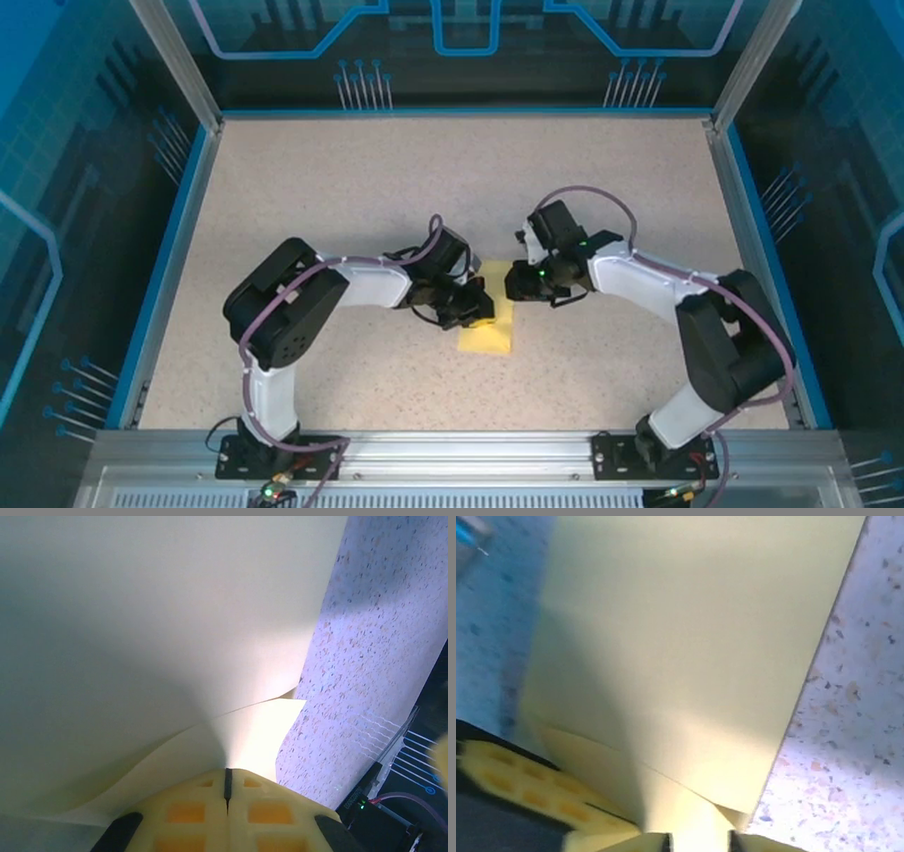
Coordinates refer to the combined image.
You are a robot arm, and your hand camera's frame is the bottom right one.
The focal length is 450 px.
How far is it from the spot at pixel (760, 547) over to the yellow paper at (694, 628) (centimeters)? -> Approximately 3.0 cm
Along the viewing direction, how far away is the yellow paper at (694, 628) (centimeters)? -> Approximately 13.4 cm
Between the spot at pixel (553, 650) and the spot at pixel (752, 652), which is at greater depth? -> The spot at pixel (553, 650)
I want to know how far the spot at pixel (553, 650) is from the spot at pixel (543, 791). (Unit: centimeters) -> Approximately 5.0 cm
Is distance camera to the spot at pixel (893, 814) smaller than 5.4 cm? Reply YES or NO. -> NO
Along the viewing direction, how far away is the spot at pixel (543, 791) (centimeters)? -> Approximately 13.4 cm
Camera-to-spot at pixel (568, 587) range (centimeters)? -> Approximately 15.2 cm
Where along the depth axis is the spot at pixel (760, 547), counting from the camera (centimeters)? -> Approximately 12.2 cm
